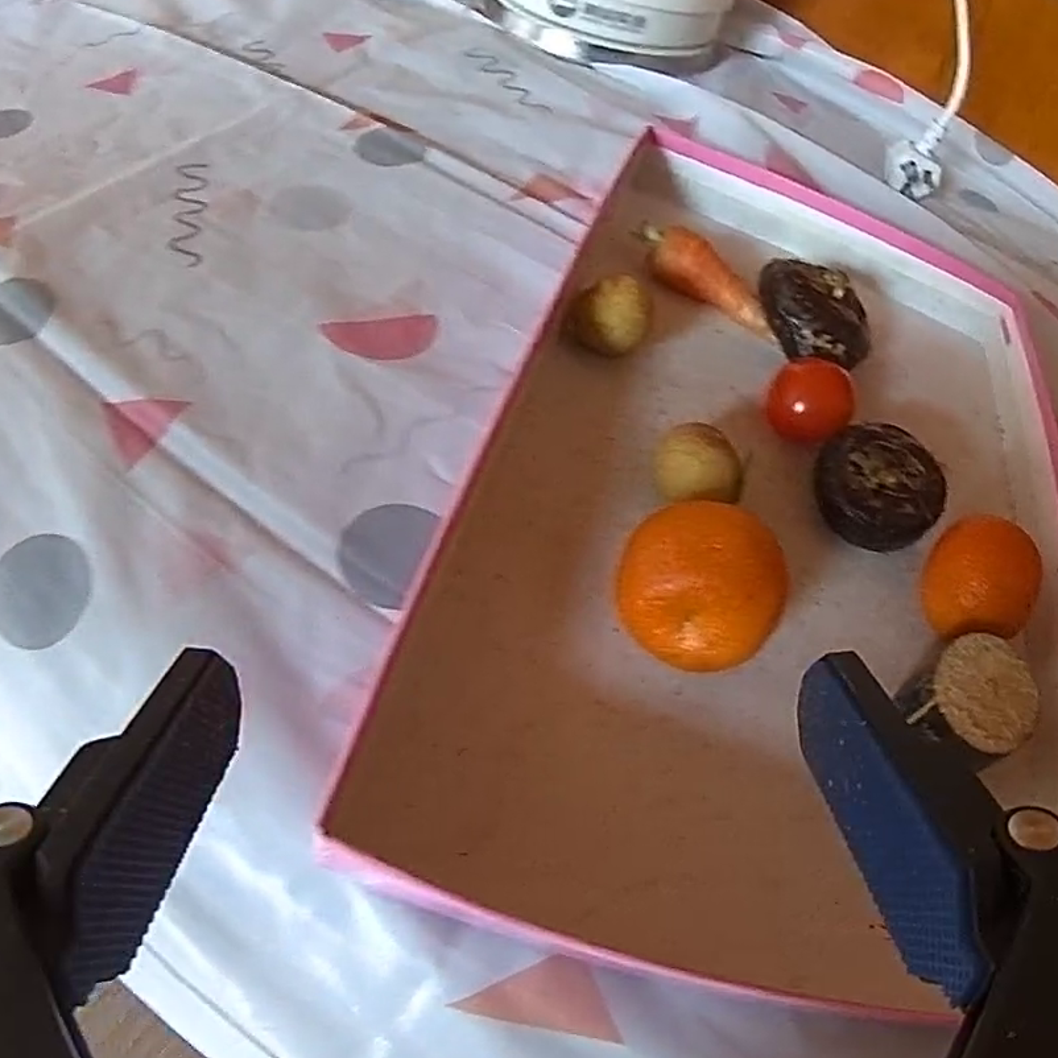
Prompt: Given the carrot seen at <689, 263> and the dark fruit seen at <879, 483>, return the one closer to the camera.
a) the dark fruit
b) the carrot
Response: a)

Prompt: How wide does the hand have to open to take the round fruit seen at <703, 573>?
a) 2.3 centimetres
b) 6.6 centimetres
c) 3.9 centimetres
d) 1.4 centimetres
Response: c)

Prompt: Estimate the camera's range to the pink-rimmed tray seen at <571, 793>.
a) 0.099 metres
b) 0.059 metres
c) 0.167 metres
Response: c)

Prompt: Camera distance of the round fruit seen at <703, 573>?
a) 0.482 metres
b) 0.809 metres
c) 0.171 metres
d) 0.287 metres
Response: c)

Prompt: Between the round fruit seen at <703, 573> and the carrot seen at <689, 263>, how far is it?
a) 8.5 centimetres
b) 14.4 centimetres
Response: b)

